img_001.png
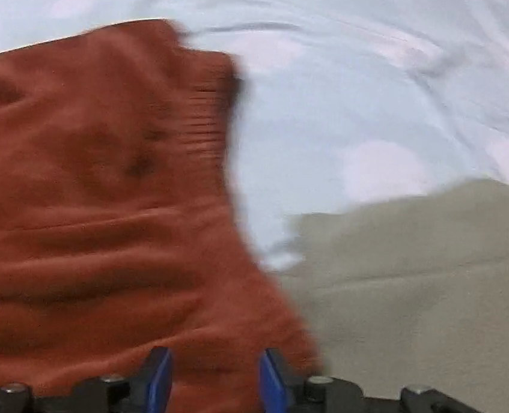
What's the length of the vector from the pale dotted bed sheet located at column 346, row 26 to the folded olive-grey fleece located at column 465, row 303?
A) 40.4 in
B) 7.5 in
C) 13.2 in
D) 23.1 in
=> C) 13.2 in
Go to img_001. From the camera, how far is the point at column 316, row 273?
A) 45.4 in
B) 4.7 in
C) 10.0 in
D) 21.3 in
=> C) 10.0 in
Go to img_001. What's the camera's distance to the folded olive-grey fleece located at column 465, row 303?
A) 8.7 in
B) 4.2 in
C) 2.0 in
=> A) 8.7 in
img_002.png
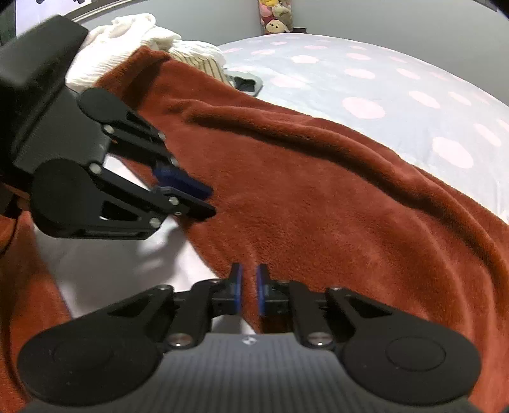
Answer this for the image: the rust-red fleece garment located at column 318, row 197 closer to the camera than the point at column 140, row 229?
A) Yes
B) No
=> B) No
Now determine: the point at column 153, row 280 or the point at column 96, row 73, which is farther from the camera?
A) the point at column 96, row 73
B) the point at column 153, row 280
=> A) the point at column 96, row 73
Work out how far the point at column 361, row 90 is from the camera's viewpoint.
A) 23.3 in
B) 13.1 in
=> B) 13.1 in
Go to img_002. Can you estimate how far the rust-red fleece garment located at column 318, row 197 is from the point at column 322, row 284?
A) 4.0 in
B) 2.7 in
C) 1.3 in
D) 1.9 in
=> B) 2.7 in
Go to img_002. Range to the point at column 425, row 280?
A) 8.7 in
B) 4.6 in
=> B) 4.6 in
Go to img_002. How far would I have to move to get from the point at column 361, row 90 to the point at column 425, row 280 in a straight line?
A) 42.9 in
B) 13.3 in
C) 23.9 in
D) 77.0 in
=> B) 13.3 in
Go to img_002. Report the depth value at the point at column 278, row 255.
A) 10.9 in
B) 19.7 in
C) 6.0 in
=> C) 6.0 in
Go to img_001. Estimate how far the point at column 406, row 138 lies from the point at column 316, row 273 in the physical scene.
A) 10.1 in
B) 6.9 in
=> B) 6.9 in
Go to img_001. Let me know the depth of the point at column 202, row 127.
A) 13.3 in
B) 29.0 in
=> A) 13.3 in
